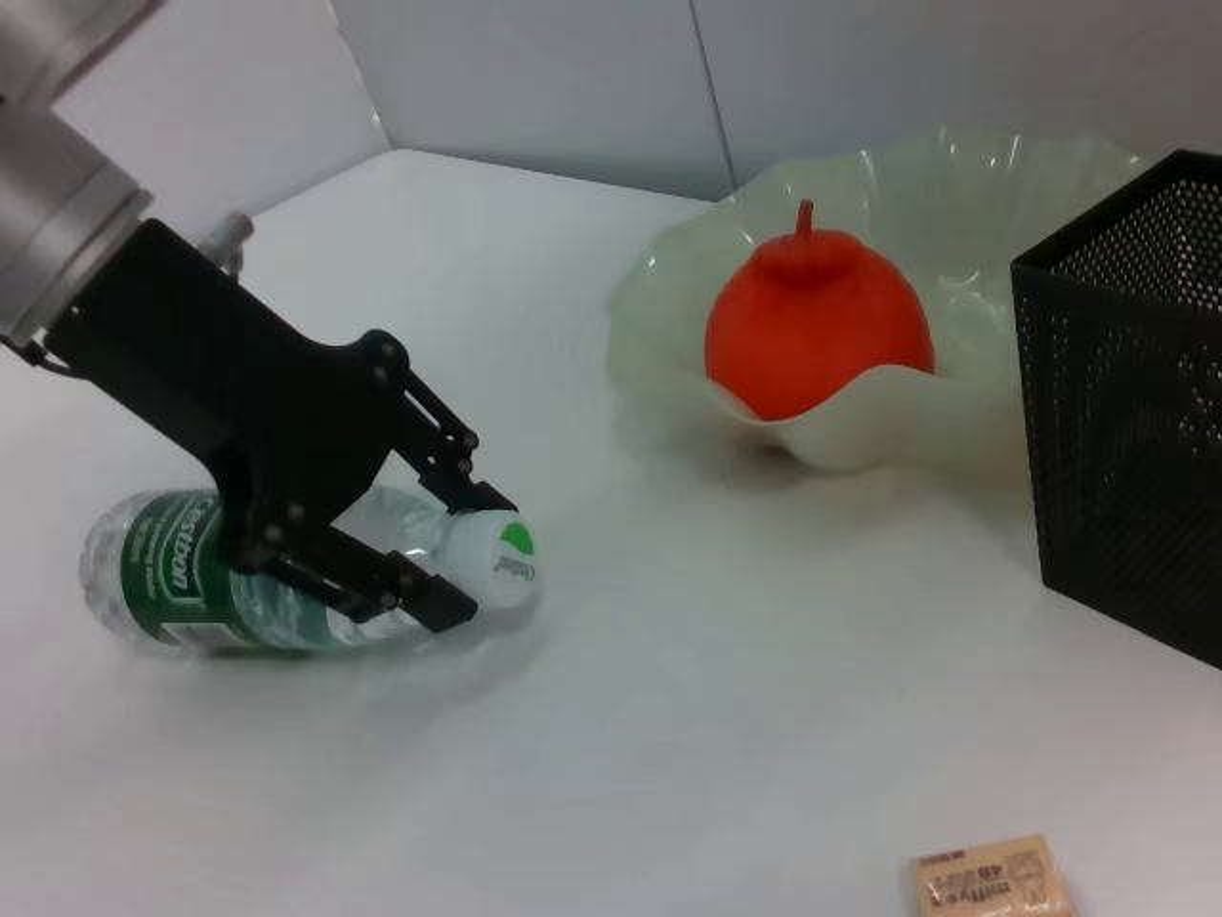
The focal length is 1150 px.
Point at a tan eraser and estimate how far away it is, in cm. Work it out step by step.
Position in the image: (999, 879)
Opposite edges: (915, 875), (1058, 875)
Size in pixels = 1058 − 915 = 143 px
True size ≈ 3.2 cm
Depth = focal length × true size / size in pixels = 1150 × 3.2 / 143 = 25.7 cm
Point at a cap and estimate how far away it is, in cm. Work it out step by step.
Position in the image: (489, 562)
Opposite edges: (482, 513), (494, 608)
Size in pixels = √((494 − 482)² + (608 − 513)²) = 96 px
True size ≈ 3.3 cm
Depth = focal length × true size / size in pixels = 1150 × 3.3 / 96 = 39.5 cm
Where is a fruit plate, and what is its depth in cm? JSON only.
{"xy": [951, 201], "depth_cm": 50.3}
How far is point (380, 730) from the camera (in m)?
0.387
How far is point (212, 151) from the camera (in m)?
0.892
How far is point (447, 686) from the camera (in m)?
0.396
